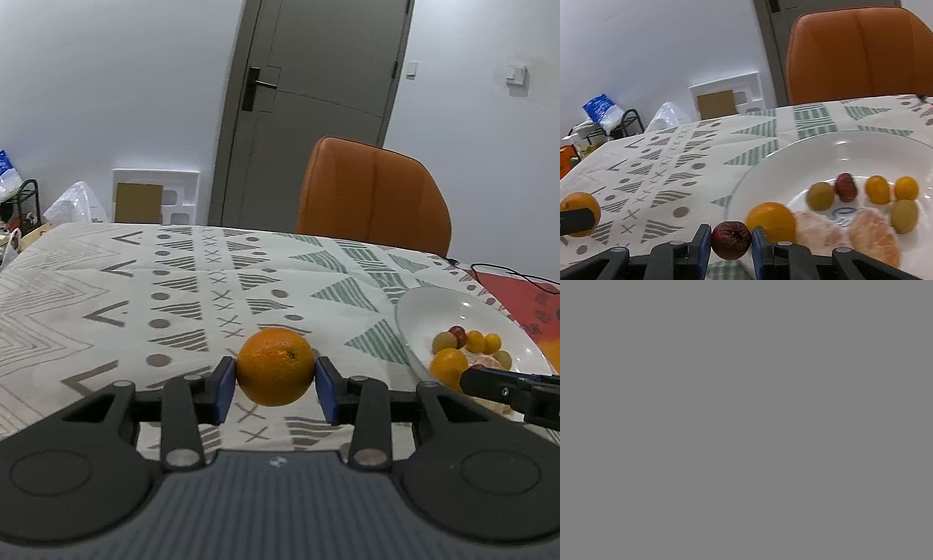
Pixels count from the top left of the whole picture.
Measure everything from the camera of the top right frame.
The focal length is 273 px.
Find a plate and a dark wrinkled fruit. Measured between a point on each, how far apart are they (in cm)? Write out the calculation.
Plate: at (762, 173), depth: about 25.9 cm
Dark wrinkled fruit: at (731, 239), depth: about 12.3 cm
Difference across the image: about 3.9 cm
Depth difference = 25.9 - 12.3 = 13.6 cm
Distance = sqrt(difference across the image^2 + depth difference^2) = sqrt(3.9^2 + 13.6^2) = 14.1 cm
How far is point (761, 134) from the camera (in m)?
0.397
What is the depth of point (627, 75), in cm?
176.6
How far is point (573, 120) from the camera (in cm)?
205.9
